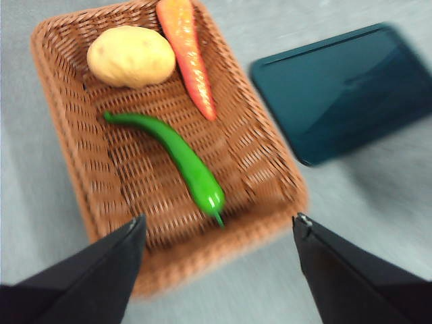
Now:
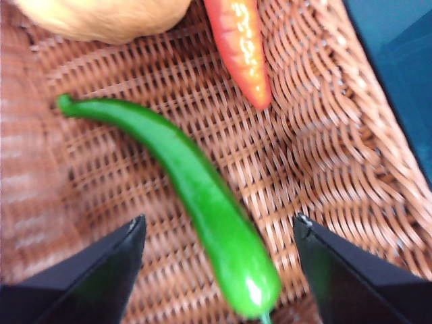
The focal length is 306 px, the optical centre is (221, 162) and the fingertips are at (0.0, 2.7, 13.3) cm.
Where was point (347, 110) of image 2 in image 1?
[249, 114]
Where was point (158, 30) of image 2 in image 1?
[157, 81]
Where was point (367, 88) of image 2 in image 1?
[255, 103]
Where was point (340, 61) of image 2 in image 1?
[242, 92]
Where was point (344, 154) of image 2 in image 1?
[251, 136]
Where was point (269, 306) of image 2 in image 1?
[220, 209]
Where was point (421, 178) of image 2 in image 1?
[281, 139]
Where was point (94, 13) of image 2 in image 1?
[130, 71]
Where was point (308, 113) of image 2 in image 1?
[233, 119]
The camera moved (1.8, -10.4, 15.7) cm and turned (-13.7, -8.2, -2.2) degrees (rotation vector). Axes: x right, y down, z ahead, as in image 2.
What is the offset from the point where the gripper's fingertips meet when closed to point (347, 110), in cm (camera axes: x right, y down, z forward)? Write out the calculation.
In image 1: (249, 114)
Lens distortion: small
Without the rotation = (249, 114) rotated by (13.7, 8.2, 2.2) degrees = (301, 34)
Parallax in y = 34 − 110 = -76 px
Pixels from centre = 34 − 162 = -128 px
Depth = (focal length × move down − pixels from centre × move ahead) ÷ parallax = (306 × (-10.4) − (-128) × 15.7) ÷ (-76) = (-3182.4 − (-2009.6)) ÷ (-76) = -1172.8 ÷ (-76) = 15.4 cm
Right of the camera = (x − centre x) × depth ÷ focal length = (347 − 221) × 15.4 ÷ 306 = 6.3 cm
Down from the camera = (y − centre y) × depth ÷ focal length = (110 − 162) × 15.4 ÷ 306 = -2.6 cm
Offset = (right, down, depth) − fingertips = (6.3, -2.6, 15.4) − (0.0, 2.7, 13.3) = (6.3, -5.3, 2.1) cm
Would closing now pinch that exact spot? no
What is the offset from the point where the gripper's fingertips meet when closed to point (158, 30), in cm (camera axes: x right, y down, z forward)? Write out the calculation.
In image 1: (157, 81)
Lens distortion: small
Without the rotation = (157, 81) rotated by (13.7, 8.2, 2.2) degrees = (203, -4)
Parallax in x = 203 − 158 = 45 px
Pixels from centre = 203 − 221 = -18 px
Depth = (focal length × move right − pixels from centre × move ahead) ÷ parallax = (306 × 1.8 − (-18) × 15.7) ÷ 45 = (550.8 − (-282.6)) ÷ 45 = 833.4 ÷ 45 = 18.5 cm
Right of the camera = (x − centre x) × depth ÷ focal length = (158 − 221) × 18.5 ÷ 306 = -3.8 cm
Down from the camera = (y − centre y) × depth ÷ focal length = (30 − 162) × 18.5 ÷ 306 = -8.0 cm
Offset = (right, down, depth) − fingertips = (-3.8, -8.0, 18.5) − (0.0, 2.7, 13.3) = (-3.8, -10.7, 5.2) cm
Would closing now pinch that exact spot? no
